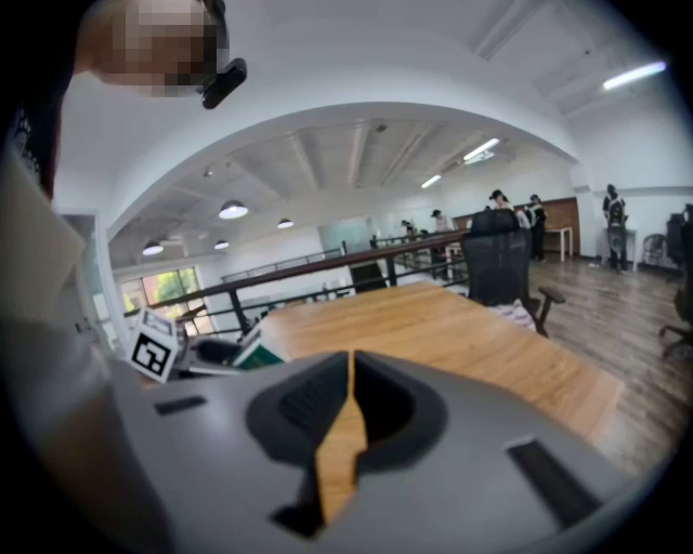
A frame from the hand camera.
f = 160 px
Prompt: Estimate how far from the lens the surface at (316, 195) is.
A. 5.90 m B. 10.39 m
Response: A

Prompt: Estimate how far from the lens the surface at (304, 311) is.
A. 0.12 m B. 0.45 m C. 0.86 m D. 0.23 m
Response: C

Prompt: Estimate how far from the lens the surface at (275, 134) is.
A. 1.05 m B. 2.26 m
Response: A

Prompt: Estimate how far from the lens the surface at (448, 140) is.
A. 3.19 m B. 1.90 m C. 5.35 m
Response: A

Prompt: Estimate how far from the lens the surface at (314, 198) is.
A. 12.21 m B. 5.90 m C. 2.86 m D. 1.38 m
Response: B

